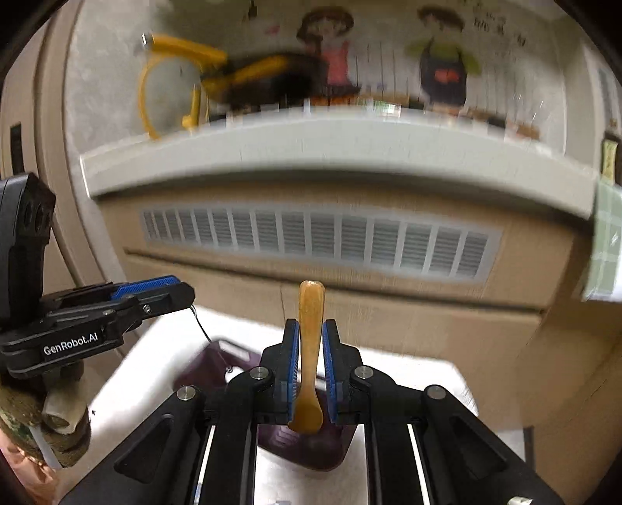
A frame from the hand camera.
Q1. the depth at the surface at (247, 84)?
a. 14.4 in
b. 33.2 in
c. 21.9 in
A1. a

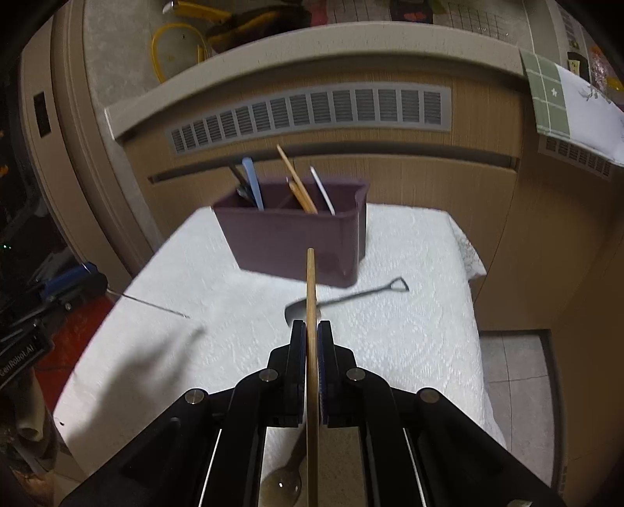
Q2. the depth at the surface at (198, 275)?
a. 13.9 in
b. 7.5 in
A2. a

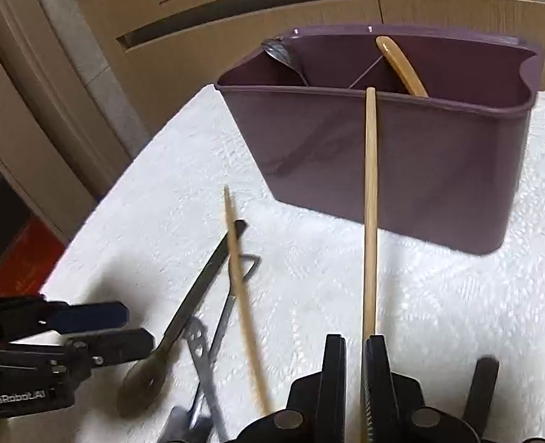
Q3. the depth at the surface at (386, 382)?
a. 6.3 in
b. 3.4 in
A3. b

